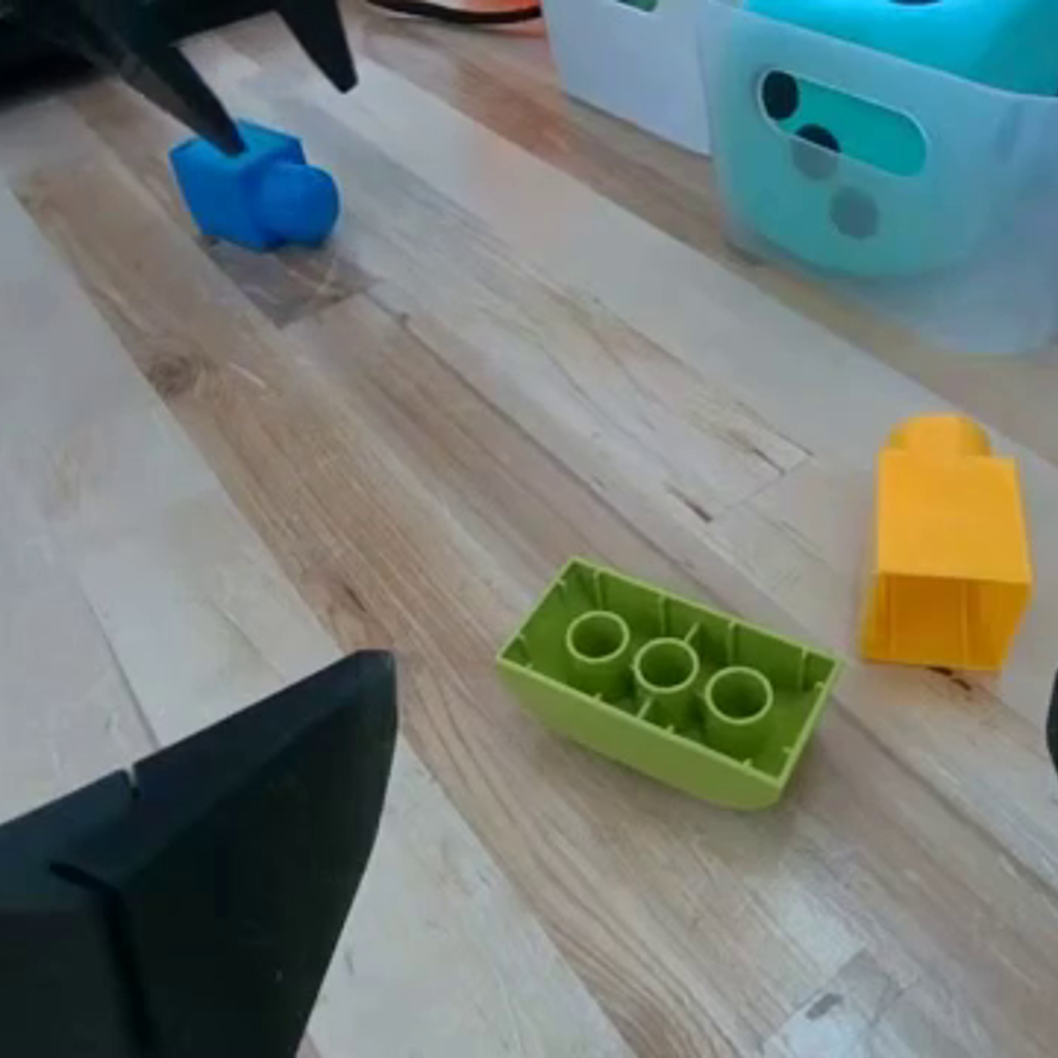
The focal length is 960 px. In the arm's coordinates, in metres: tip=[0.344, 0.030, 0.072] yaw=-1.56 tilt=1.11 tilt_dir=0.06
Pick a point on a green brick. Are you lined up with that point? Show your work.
Green brick: pixel (668, 677)
Where the gripper would land if lowered vertically: (746, 974)
Error right in the picture ≈ -0.012 m
Error up in the picture ≈ 0.053 m
Picture right, in the arm's axes = (cos(yaw), sin(yaw)) = (cos(-1.56), sin(-1.56)) = (0.011, -1.000)
Picture up, in the arm's axes = (-sin(yaw), cos(yaw)) = (1.000, 0.011)
Move = error right × picture right + error up × picture up = -0.012 × (0.011, -1.000) + 0.053 × (1.000, 0.011) = (0.053, 0.013) m
Goal = tip + move = (0.344, 0.030) + (0.053, 0.013) = (0.397, 0.043) m
Length of the move = √(0.053² + 0.013²) = 0.055 m
Lined up (within 0.02 m)? 0.055 ≥ 0.02, so no
